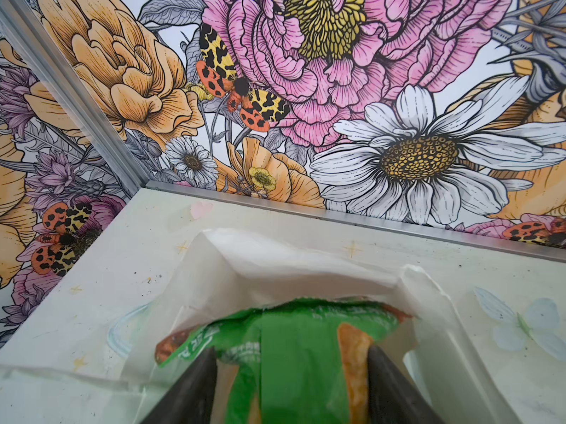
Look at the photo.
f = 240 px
What's the distance to point (456, 110) from the camera position?
Answer: 11.9 inches
distance from camera to point (69, 84)?
Answer: 18.7 inches
Along the viewing direction, how far away is point (428, 199)?
Answer: 16.2 inches
